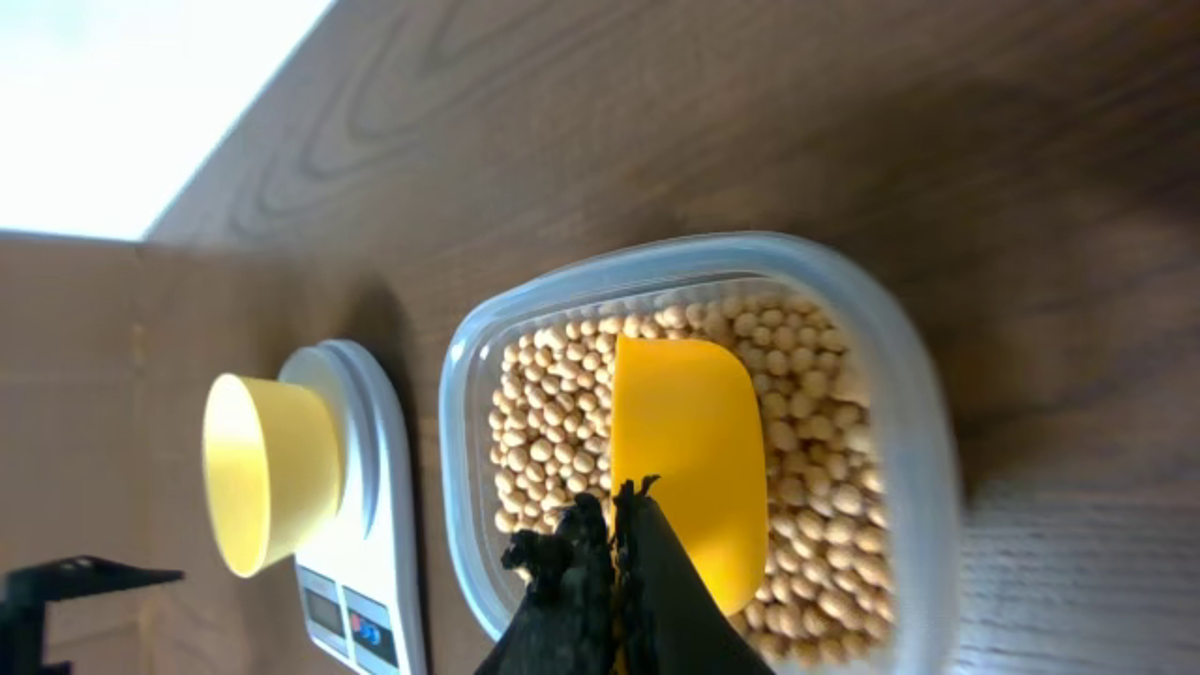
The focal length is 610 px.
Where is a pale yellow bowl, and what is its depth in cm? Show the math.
Pixel: (272, 439)
Endpoints: (269, 380), (279, 560)
Apparent size = sqrt((279 - 269)^2 + (560 - 380)^2) = 180 px
Actual size: about 10.2 cm
Depth = focal length * actual size / apparent size = 610 * 10.2 / 180 = 34.6 cm
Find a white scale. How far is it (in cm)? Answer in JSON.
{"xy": [357, 559], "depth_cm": 38.3}
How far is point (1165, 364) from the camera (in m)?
0.14
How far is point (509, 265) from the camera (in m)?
0.31
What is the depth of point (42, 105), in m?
0.56
